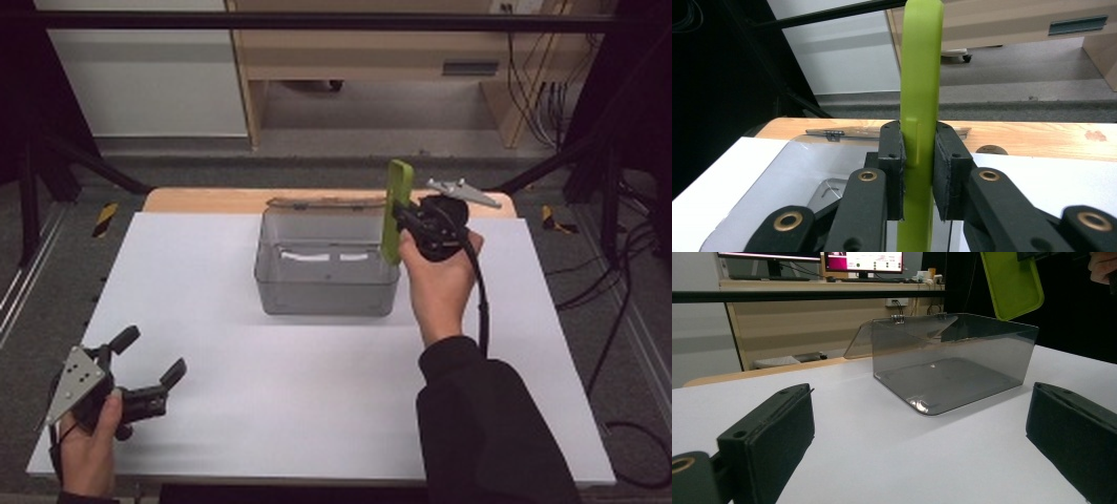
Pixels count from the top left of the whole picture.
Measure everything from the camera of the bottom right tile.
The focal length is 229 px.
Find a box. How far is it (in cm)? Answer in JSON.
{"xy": [955, 373], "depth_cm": 28.7}
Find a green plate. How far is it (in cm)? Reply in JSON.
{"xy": [1012, 284], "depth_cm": 36.9}
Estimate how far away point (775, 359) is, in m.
1.37
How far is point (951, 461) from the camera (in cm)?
22.4
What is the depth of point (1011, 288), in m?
0.37
